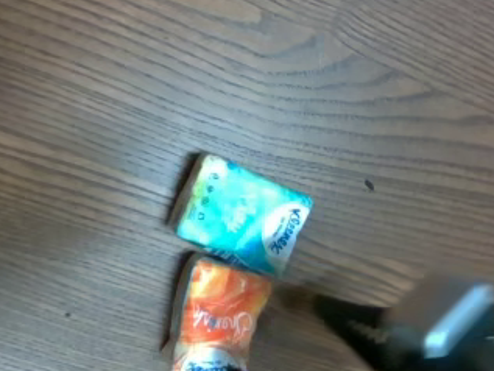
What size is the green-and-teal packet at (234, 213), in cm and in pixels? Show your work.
Real size ~ 7.6 cm
Opposite edges: (183, 191), (295, 241)
Apparent size = sqrt((295 - 183)**2 + (241 - 191)**2) = 123 px
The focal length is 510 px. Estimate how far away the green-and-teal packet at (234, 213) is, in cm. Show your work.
Depth = focal length * real size / apparent size = 510 * 7.6 / 123 = 31.5 cm
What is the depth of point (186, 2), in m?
0.301
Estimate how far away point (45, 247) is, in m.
0.312
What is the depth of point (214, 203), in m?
0.298
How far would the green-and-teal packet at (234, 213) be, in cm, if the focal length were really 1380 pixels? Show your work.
Depth = focal length * real size / apparent size = 1380 * 7.6 / 123 = 85.3 cm
